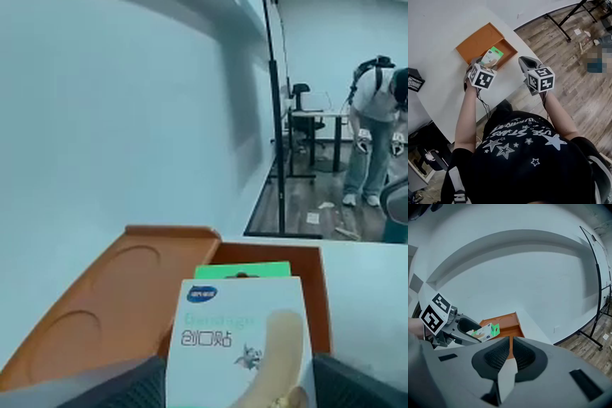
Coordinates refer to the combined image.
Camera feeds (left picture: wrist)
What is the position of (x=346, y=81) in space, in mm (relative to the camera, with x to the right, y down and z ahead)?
(2921, -2855, 3952)

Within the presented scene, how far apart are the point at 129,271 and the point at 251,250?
14.7 centimetres

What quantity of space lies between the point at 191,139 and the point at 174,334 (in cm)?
99.9

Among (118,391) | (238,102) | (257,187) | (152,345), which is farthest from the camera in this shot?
(257,187)

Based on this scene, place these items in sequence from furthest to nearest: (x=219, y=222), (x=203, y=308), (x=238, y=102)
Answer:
(x=238, y=102), (x=219, y=222), (x=203, y=308)

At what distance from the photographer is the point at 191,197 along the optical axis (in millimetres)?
1008

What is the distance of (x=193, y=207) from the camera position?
40.09 inches

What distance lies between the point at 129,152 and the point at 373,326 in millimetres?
703

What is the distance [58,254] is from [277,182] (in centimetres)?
287.4

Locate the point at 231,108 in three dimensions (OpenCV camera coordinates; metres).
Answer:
(0.185, -0.706, 1.564)

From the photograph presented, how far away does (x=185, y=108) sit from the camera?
964 mm

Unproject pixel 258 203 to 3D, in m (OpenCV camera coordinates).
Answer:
(0.618, -0.020, 2.417)

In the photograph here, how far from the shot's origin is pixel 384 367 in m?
0.12

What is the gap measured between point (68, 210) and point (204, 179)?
0.75 metres

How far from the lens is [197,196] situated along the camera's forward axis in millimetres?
1057

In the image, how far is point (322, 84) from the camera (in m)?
4.18

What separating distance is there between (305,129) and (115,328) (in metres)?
4.73

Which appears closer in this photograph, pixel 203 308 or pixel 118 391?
pixel 118 391

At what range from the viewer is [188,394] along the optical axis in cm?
7.0

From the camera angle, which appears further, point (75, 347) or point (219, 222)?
point (219, 222)

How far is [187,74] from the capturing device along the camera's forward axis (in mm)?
978

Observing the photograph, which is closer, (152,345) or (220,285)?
(220,285)

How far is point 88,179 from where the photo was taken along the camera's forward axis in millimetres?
522
